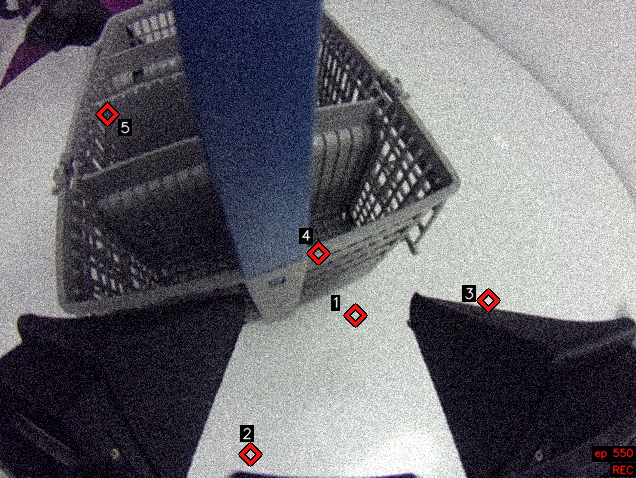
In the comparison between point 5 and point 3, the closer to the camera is point 5.
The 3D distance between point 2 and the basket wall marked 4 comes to 15.3 cm.
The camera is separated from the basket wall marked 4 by 9.6 cm.
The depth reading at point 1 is 19.9 cm.
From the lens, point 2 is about 15.4 cm away.
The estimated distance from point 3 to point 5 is 28.8 cm.
